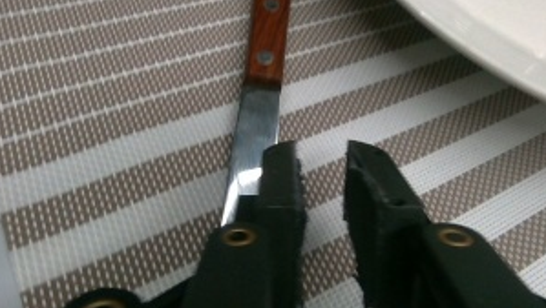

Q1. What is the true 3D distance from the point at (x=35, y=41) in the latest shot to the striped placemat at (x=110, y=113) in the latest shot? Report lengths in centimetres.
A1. 4.1 centimeters.

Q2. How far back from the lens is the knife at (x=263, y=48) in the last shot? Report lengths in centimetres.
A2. 14.0 centimeters.

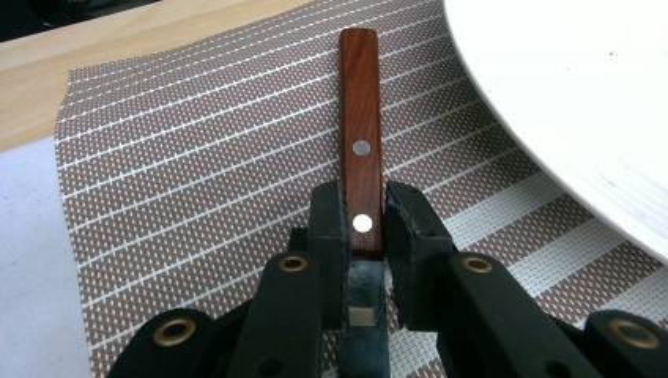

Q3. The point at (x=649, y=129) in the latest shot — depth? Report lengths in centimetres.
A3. 12.7 centimeters.

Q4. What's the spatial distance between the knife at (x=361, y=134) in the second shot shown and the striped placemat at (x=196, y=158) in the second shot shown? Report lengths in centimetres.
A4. 6.1 centimeters.

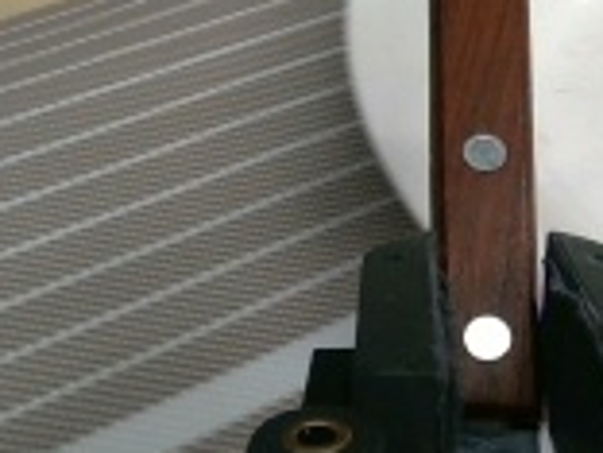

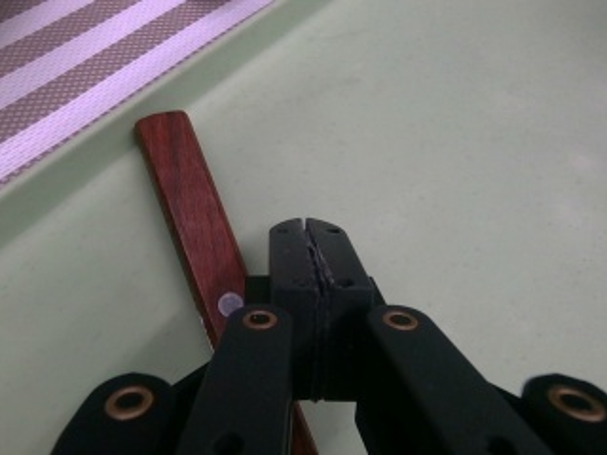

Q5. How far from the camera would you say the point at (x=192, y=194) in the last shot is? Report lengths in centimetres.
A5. 11.4 centimeters.

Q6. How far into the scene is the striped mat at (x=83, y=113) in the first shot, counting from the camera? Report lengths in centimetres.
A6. 12.7 centimeters.

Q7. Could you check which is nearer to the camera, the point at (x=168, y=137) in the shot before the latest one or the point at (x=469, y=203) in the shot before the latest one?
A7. The point at (x=469, y=203) in the shot before the latest one.

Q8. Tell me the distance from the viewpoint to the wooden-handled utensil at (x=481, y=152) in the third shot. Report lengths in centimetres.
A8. 10.1 centimeters.

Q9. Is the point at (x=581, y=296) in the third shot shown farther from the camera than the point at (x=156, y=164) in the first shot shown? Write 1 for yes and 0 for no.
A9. 0

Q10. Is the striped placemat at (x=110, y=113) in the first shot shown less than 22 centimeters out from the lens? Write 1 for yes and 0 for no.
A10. 1

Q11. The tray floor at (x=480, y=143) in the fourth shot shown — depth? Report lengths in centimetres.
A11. 15.5 centimeters.

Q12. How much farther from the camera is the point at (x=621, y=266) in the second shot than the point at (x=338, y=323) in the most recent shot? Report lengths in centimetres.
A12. 3.2 centimeters.

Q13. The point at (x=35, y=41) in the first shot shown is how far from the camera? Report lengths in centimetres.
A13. 13.8 centimeters.

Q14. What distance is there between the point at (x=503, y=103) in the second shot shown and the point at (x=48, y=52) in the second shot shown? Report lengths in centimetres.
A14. 21.4 centimeters.

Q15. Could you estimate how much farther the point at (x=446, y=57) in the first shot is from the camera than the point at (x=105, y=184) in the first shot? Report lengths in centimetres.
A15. 4.3 centimeters.

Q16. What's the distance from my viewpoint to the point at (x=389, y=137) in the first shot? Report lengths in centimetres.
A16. 13.7 centimeters.

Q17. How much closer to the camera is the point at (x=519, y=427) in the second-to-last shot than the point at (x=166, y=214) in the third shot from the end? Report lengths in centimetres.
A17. 2.5 centimeters.

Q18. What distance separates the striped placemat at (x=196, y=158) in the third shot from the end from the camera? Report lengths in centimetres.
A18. 12.3 centimeters.

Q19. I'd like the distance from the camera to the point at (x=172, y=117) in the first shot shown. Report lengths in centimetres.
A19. 13.1 centimeters.

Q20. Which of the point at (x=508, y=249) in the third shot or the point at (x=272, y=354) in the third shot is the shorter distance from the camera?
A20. The point at (x=508, y=249) in the third shot.

